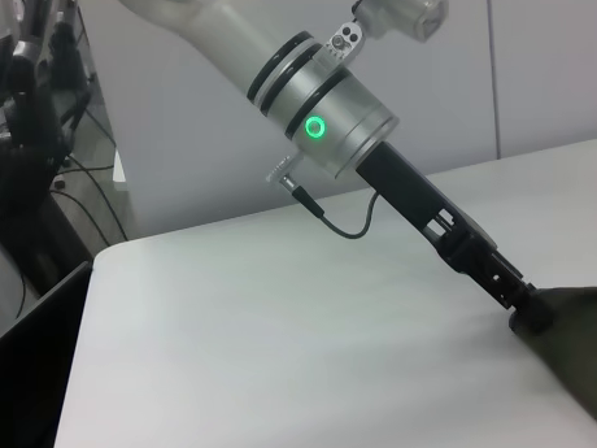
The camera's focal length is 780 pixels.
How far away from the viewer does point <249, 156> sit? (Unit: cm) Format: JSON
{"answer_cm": 83.8}

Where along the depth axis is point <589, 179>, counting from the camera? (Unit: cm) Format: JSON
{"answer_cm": 75.8}

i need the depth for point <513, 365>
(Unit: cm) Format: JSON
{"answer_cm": 50.1}

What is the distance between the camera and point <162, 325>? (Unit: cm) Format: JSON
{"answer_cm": 63.1}

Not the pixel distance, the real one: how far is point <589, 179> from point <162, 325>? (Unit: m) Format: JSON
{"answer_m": 0.422}

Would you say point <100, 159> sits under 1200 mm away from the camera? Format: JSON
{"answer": false}

